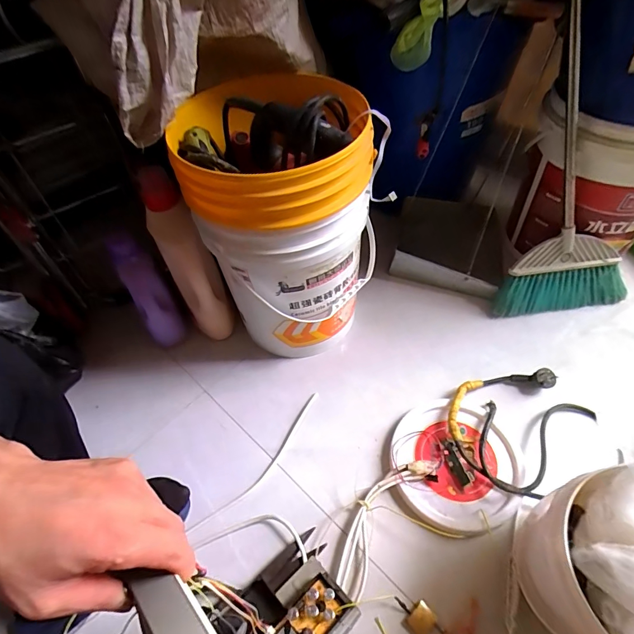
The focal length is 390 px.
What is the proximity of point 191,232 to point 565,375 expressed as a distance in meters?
0.79

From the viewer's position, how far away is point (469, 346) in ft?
2.77

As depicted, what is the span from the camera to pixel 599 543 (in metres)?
0.44

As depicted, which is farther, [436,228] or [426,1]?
[436,228]

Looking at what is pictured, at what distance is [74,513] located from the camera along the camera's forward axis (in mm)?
233

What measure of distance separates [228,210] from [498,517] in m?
0.63

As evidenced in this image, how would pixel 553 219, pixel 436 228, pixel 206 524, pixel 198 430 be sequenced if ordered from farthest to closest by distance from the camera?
1. pixel 436 228
2. pixel 553 219
3. pixel 198 430
4. pixel 206 524

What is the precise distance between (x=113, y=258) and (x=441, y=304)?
2.298 ft

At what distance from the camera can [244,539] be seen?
0.65 meters

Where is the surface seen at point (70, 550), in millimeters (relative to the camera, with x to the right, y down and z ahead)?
(-140, 133, 223)

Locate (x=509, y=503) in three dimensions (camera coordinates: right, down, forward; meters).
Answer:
(0.315, 0.306, 0.642)

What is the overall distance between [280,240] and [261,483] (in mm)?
432

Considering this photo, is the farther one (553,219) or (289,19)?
(553,219)

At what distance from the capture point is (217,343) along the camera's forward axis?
883 millimetres

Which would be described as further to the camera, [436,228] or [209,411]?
[436,228]

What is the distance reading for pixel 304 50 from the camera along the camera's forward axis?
0.65 metres

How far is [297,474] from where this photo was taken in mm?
703

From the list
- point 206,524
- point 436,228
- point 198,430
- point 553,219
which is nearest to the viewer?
point 206,524

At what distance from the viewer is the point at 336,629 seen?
54.9 cm

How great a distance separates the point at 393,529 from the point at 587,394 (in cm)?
49.5

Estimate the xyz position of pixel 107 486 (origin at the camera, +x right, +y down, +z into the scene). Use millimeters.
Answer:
(-136, 110, 253)

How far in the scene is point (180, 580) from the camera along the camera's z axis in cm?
26.1

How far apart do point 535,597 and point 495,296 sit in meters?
0.57
